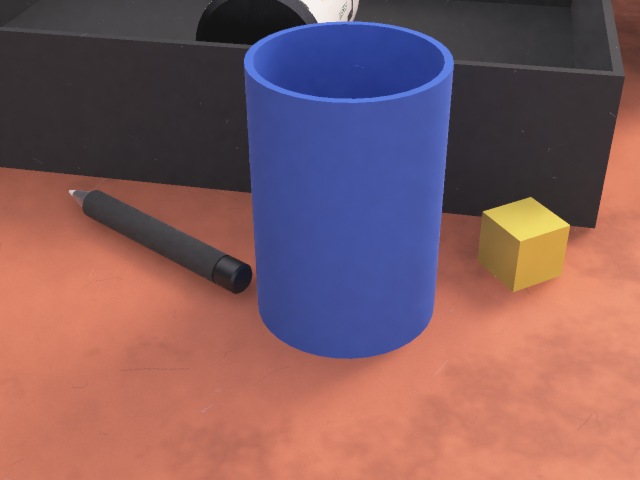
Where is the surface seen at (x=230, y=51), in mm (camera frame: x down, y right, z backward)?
(-84, -40, -398)

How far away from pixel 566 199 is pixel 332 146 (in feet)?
0.526

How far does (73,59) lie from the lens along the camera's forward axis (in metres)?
0.417

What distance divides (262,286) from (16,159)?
0.185 meters

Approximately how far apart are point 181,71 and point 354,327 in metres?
0.157

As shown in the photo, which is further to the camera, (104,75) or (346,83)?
(104,75)

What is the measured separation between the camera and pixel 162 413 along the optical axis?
312 millimetres

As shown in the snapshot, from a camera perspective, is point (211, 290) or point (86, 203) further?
point (86, 203)

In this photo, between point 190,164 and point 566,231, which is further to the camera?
point 190,164

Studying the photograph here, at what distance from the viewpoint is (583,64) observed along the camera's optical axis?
50.5cm

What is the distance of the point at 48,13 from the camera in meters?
0.646

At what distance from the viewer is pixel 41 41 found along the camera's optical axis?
0.415 meters

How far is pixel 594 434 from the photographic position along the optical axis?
0.993 feet

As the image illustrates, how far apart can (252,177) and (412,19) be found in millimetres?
348

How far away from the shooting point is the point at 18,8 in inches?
25.27

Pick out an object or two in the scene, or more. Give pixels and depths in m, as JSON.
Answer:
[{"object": "mug", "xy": [347, 183], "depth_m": 0.293}, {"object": "marker", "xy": [166, 240], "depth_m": 0.382}]

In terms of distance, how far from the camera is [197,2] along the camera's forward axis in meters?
0.663

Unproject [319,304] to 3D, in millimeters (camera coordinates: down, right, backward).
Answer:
(23, 0, -323)
